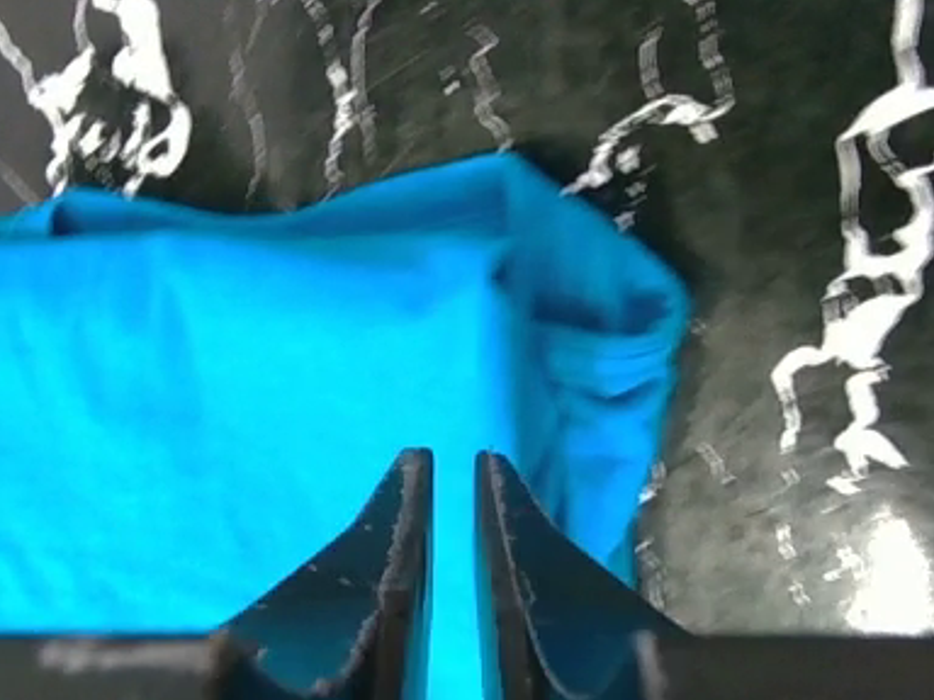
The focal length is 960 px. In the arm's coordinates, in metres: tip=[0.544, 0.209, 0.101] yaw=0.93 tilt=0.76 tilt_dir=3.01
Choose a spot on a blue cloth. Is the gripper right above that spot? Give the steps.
Blue cloth: at (142, 399)
Spot straight below the gripper: (567, 384)
Gap right in the image ≈ -0.117 m
Gap up in the image ≈ -0.016 m
Image right, in the arm's axes = (cos(yaw), sin(yaw)) = (cos(0.93), sin(0.93)) = (0.598, 0.802)
Image up, in the arm's axes = (-sin(yaw), cos(yaw)) = (-0.802, 0.598)
Move = gap right · image right + gap up · image up = -0.117 · (0.598, 0.802) + (-0.016) · (-0.802, 0.598) = (-0.057, -0.103) m
Goal = tip + move = (0.544, 0.209) + (-0.057, -0.103) = (0.487, 0.106) m
Distance to move = √((-0.057)² + (-0.103)²) = 0.118 m
Lined up (within 0.02 m)? 0.118 ≥ 0.02, so no
